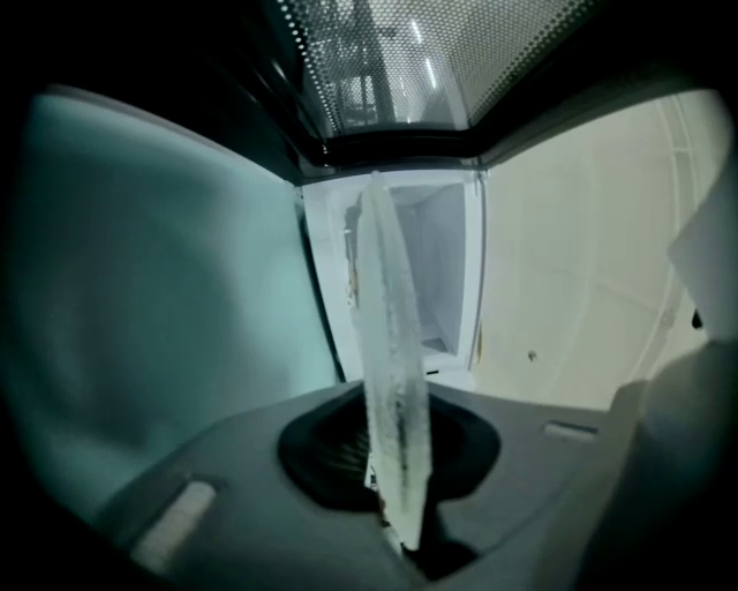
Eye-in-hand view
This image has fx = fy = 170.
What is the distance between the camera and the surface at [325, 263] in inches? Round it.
9 inches
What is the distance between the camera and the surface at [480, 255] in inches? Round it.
9 inches
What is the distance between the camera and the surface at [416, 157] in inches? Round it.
6 inches
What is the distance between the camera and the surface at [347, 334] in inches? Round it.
10 inches
